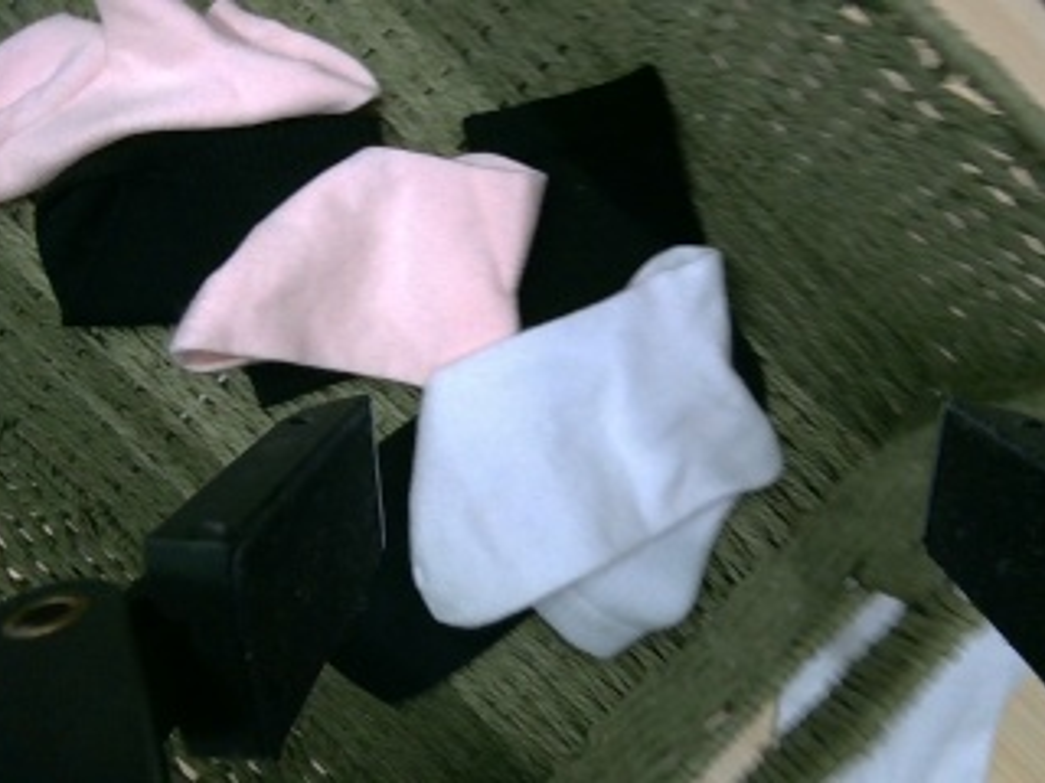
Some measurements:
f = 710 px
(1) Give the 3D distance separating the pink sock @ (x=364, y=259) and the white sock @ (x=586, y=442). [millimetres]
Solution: 98
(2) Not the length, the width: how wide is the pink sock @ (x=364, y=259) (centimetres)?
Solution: 9.0
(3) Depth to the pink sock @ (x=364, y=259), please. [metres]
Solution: 0.241
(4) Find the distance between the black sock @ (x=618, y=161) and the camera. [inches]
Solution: 9.9
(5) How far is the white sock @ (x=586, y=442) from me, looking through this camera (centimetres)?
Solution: 23.2
